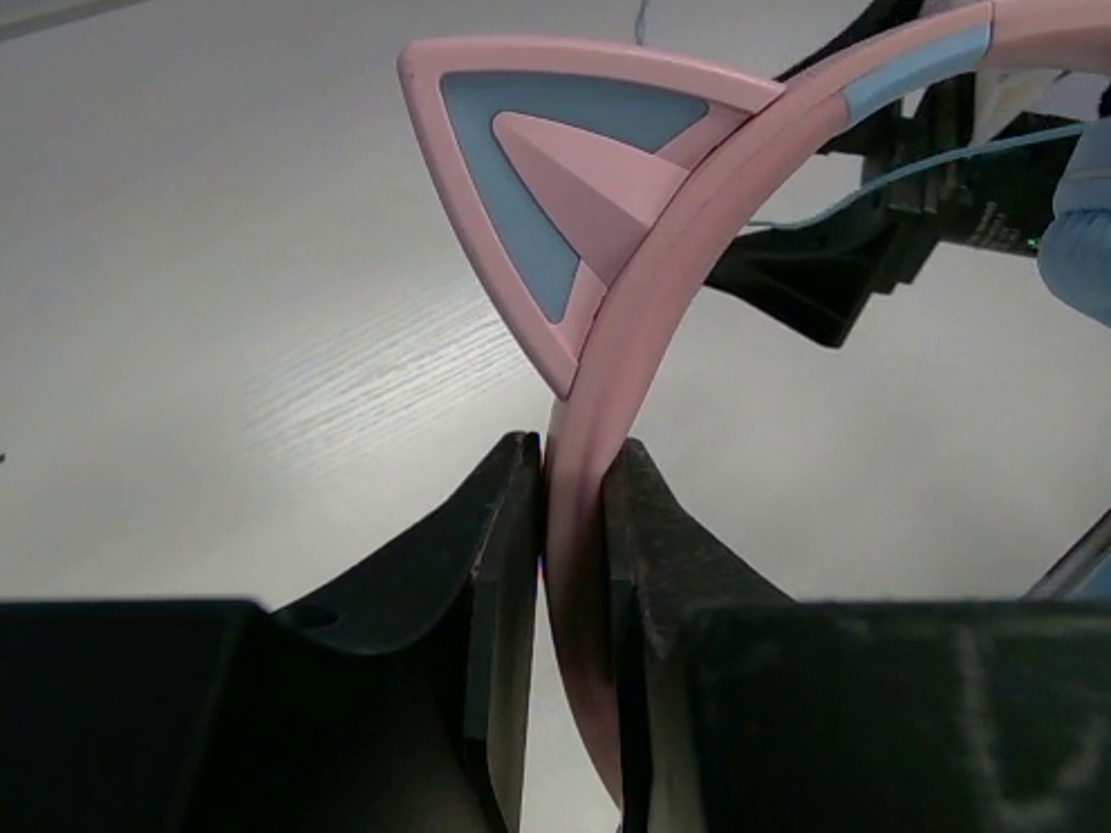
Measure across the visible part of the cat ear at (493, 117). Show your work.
Real size: about 4.2 cm
Opposite edges: (403, 53), (650, 227)
Apparent size = sqrt((650 - 403)^2 + (227 - 53)^2) = 302 px
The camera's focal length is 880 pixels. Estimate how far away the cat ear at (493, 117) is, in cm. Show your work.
Depth = focal length * real size / apparent size = 880 * 4.2 / 302 = 12.2 cm
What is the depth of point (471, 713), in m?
0.075
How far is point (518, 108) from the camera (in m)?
0.121
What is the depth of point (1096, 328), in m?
0.787
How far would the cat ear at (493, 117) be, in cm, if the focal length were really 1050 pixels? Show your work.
Depth = focal length * real size / apparent size = 1050 * 4.2 / 302 = 14.6 cm
